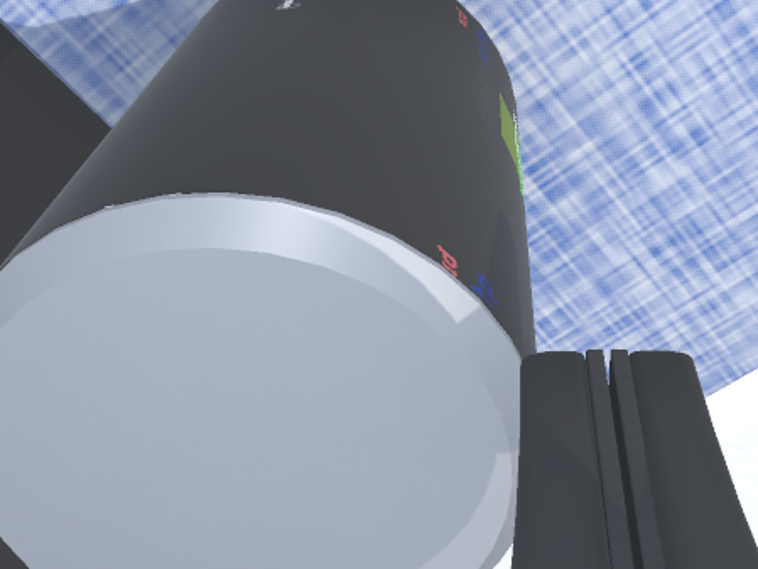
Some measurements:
Fingertips to point (476, 426), what's the distance? Use metres. Format: JSON
Answer:
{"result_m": 0.020}
What horizontal-and-vertical displacement aligns the gripper with the can? Use metres. Format: JSON Positive means right and down.
Answer:
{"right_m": -0.037, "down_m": -0.002}
Is point (309, 205) to your left, gripper-wise? Format: JSON
Answer:
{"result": true}
Give the straight-line distance between point (596, 93) and the tool tip. Use metres. Format: JSON
Answer:
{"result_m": 0.118}
